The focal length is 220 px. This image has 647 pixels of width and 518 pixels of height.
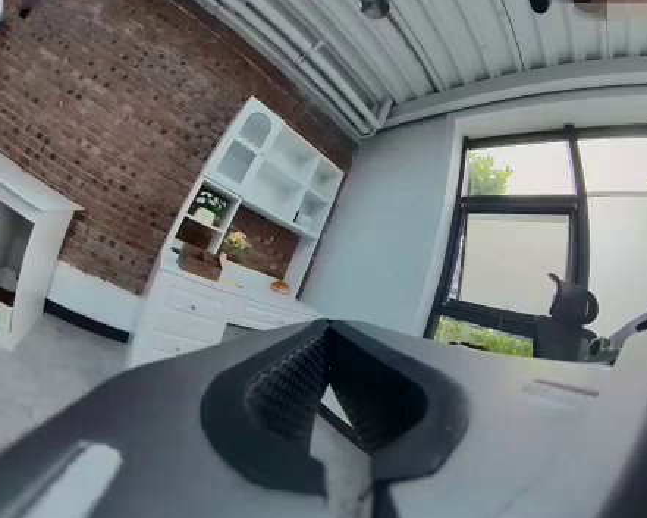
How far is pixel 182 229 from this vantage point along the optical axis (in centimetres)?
142.2

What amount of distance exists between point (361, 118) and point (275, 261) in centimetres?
165.5

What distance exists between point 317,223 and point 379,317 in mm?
889

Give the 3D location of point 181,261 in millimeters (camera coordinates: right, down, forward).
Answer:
(-704, 36, 1005)

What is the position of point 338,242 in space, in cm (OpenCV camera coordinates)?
(14.1, -15.3, 212.4)

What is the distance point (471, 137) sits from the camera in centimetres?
166.7

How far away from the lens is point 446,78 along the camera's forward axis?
1.425 meters

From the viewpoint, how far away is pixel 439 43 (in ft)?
3.705

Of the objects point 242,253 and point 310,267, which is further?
point 310,267

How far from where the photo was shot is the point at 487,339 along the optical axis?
130.5 centimetres

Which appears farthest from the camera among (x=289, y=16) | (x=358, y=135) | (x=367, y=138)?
(x=367, y=138)

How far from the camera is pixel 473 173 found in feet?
5.505

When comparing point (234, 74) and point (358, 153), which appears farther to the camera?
point (358, 153)

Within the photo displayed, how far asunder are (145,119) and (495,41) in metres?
2.689

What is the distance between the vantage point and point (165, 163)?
1240 mm

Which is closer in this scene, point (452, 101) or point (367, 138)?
point (452, 101)

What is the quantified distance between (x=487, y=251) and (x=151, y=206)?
97.06 inches

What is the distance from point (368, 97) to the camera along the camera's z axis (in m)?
1.980

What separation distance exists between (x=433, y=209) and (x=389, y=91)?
4.508 ft

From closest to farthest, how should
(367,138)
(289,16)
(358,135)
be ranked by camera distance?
(289,16) → (358,135) → (367,138)

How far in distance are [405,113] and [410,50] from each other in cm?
63.0

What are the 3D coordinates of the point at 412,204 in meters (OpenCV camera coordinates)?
(0.729, -0.424, 1.675)

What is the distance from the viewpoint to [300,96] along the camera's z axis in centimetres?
176.5
